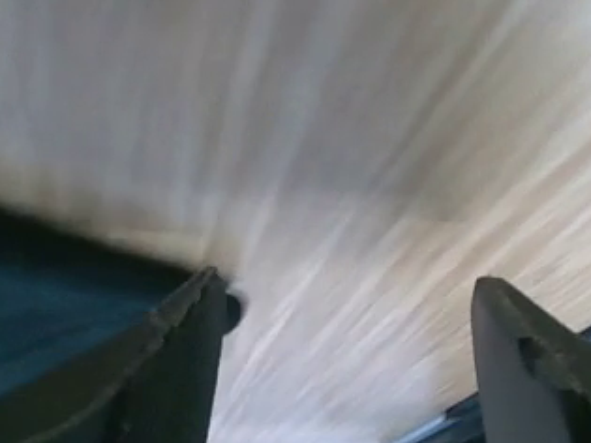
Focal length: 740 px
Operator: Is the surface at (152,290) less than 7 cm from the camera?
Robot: Nope.
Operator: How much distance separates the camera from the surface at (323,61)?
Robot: 10.9 cm.
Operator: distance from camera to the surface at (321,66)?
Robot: 11.0 cm.
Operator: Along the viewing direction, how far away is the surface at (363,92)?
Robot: 11.6 cm.
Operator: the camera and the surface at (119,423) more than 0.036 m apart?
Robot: Yep.
